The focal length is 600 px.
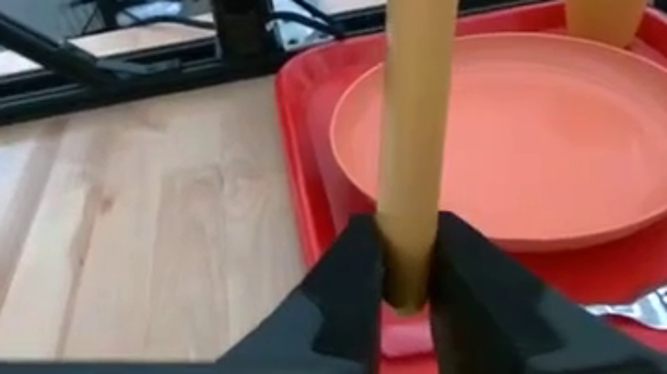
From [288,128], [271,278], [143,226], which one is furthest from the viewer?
[288,128]

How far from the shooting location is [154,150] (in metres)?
0.48

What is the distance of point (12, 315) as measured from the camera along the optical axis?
36.4cm

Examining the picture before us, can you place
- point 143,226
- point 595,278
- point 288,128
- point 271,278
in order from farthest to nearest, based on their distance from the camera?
point 288,128 > point 143,226 > point 271,278 > point 595,278

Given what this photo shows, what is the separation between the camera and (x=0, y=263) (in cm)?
40.2

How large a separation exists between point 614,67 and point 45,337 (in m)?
0.42

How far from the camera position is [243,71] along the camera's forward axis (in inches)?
21.96

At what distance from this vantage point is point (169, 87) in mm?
553

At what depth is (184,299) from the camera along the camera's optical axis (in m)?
0.36

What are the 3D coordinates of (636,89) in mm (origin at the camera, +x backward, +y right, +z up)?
(-421, 217, 70)

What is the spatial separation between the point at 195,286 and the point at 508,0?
446 millimetres

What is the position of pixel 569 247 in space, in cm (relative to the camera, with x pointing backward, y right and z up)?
(-32.5, 12.7, -3.2)

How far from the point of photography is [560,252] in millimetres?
348

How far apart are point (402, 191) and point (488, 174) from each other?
32.6cm

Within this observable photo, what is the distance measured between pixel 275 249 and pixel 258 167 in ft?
0.29

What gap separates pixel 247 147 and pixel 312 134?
0.05 meters

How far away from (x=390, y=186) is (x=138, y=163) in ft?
1.36

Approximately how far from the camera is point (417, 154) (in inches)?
3.44

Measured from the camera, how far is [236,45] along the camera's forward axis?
553 mm

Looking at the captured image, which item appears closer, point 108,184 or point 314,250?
point 314,250

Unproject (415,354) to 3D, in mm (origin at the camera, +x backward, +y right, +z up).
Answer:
(-308, 41, -84)

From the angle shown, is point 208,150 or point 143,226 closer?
point 143,226

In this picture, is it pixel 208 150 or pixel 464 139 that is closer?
pixel 464 139
